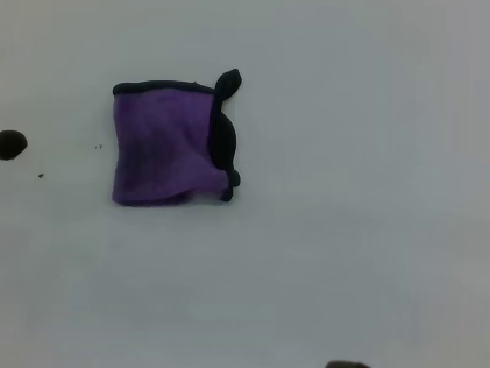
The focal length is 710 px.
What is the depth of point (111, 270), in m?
0.534
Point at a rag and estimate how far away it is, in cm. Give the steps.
Location: (171, 143)
Edge pixels: (116, 137), (235, 138)
Size in the image = sqrt((235 - 116)**2 + (138 - 137)**2) = 119 px
Real size ~ 9.9 cm
Distance = focal length * real size / size in the image = 710 * 9.9 / 119 = 59.1 cm
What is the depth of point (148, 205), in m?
0.562
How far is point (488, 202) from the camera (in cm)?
54.4
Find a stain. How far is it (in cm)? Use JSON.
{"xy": [8, 143], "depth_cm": 60.3}
